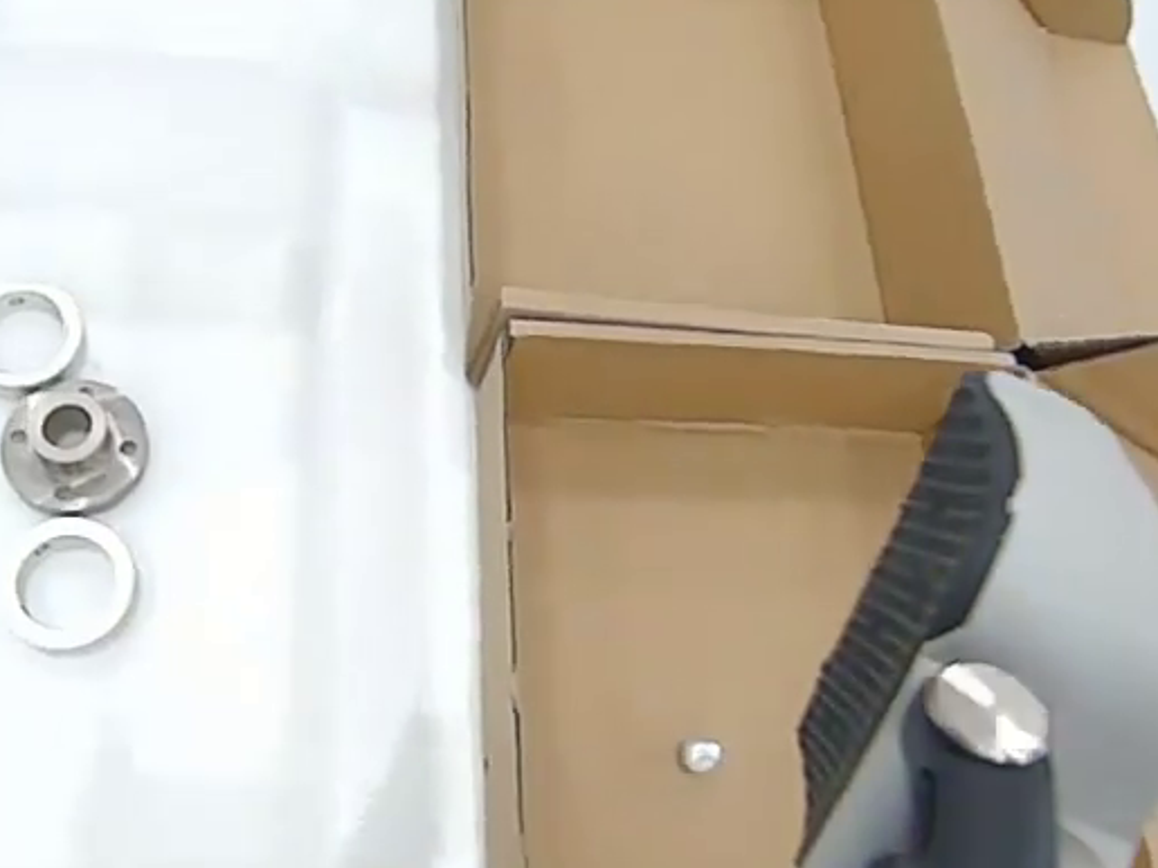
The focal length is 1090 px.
The width across the metal flanged hub at (77,446) works out to 5.4 cm.
The camera is separated from the metal flanged hub at (77,446) by 42.0 cm.
